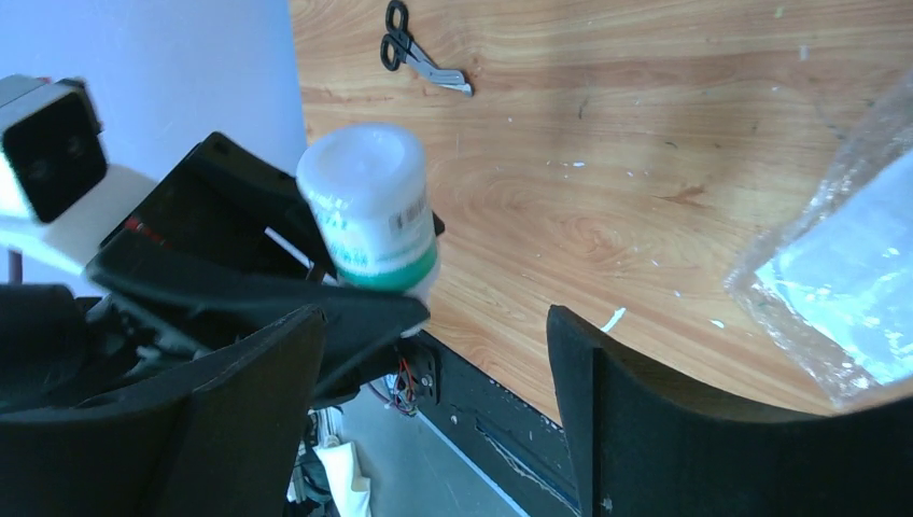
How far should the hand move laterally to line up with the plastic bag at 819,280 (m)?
About 0.166 metres to the right.
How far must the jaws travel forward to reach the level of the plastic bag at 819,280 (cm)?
4.0 centimetres or so.
